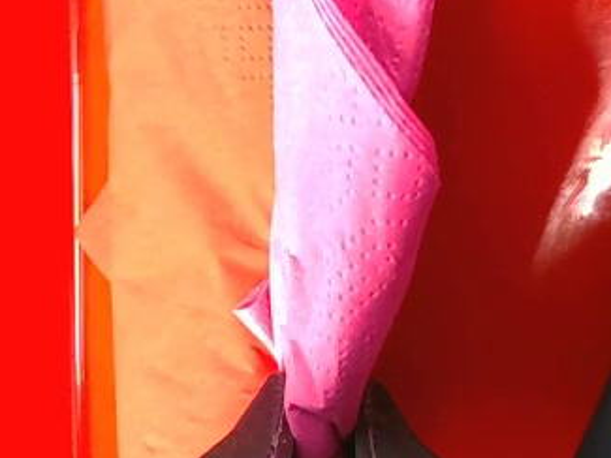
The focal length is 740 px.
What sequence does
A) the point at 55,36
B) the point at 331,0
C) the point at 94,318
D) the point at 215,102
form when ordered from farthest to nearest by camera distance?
the point at 94,318 → the point at 55,36 → the point at 215,102 → the point at 331,0

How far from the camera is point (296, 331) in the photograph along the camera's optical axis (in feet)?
0.342

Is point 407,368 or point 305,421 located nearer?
point 305,421

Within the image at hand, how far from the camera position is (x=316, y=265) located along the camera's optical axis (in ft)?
0.325

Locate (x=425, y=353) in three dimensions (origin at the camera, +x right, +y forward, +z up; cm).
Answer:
(2.3, 14.1, -2.4)

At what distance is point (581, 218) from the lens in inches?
4.78

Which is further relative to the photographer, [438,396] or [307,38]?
[438,396]

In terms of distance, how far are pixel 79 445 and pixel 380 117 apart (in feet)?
0.532

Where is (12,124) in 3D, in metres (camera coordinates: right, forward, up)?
(-0.067, 0.176, 0.024)

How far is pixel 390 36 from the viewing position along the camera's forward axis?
9.4 cm

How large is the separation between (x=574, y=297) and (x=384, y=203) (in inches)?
2.00

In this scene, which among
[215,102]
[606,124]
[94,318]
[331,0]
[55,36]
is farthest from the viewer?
[94,318]

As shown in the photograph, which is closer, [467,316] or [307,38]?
[307,38]

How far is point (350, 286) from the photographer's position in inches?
3.82

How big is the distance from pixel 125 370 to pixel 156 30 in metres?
0.075

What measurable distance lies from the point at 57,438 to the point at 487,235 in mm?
141

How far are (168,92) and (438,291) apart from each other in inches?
2.51

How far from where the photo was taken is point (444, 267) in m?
0.135

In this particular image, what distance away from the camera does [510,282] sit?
5.10 inches

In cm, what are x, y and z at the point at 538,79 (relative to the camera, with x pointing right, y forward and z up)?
(3.8, 12.1, 2.4)

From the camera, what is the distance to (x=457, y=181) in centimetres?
13.1

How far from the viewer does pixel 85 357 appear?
0.670ft
